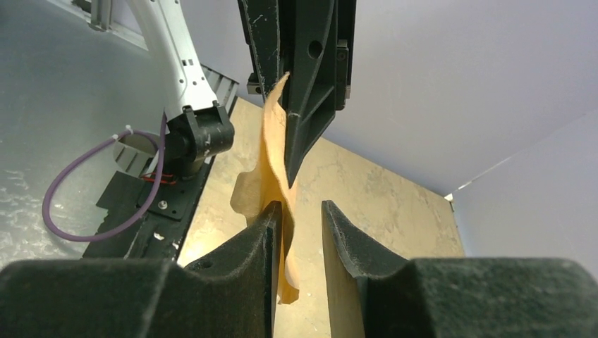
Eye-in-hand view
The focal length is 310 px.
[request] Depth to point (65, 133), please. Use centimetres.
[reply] roughly 46.6 centimetres
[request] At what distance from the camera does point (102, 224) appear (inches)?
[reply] roughly 16.5 inches
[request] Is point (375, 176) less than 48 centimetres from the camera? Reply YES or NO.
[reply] NO
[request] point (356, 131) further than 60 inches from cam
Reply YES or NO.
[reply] NO
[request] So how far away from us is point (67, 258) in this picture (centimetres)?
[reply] roughly 38.0 centimetres
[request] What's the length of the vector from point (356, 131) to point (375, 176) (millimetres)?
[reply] roughly 132 millimetres
